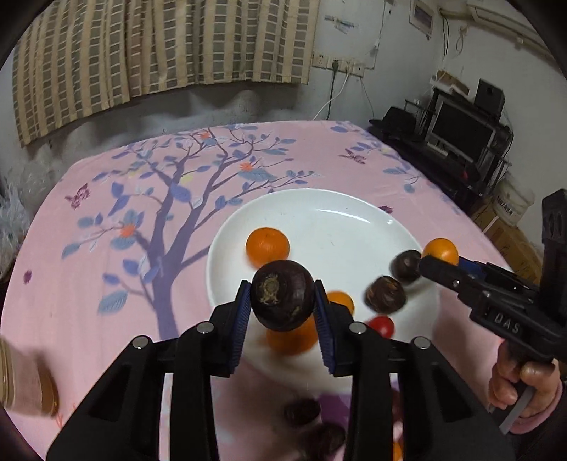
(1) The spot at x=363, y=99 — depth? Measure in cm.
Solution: about 104.6 cm
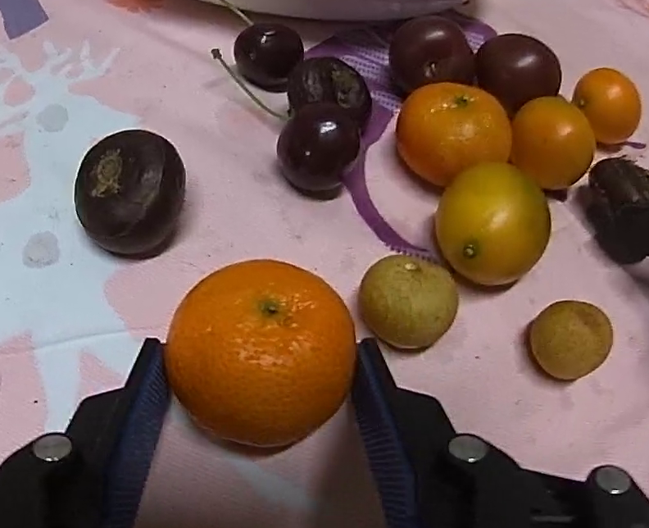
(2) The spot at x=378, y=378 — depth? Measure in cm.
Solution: about 10.4 cm
